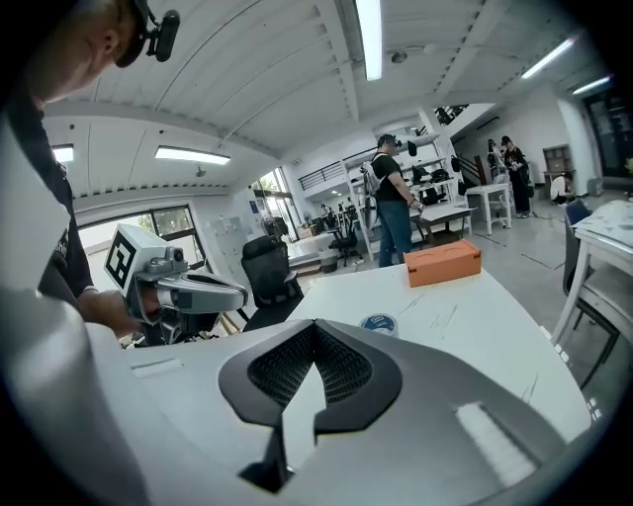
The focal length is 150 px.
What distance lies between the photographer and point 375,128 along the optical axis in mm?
6380

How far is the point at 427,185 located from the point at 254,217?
4.82m

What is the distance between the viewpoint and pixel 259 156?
292.9cm

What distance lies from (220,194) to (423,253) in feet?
15.23

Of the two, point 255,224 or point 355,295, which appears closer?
point 355,295

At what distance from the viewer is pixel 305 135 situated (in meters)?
2.86

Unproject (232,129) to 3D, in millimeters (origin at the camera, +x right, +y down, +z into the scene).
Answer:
(-1299, -1818, 1746)

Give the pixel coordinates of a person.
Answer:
[395,199]

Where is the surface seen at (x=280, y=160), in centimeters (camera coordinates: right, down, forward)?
(-89.4, -210.5, 321.7)

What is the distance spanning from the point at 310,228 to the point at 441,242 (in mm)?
4585

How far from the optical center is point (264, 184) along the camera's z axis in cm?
482.7

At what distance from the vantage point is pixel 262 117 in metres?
1.85

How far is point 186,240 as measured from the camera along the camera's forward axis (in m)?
2.87

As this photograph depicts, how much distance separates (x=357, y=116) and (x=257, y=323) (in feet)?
11.61

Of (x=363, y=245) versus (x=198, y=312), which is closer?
(x=198, y=312)

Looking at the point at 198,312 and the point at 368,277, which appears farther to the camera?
the point at 368,277

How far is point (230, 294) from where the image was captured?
149 mm

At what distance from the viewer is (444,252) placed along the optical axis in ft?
1.39
